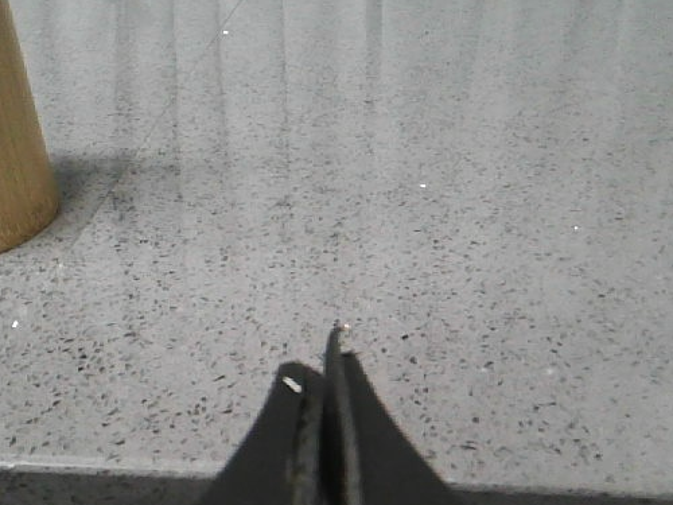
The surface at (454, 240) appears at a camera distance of 27.5 cm.
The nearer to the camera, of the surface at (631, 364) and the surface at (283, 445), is the surface at (283, 445).
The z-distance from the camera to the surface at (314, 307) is 23.8 cm.
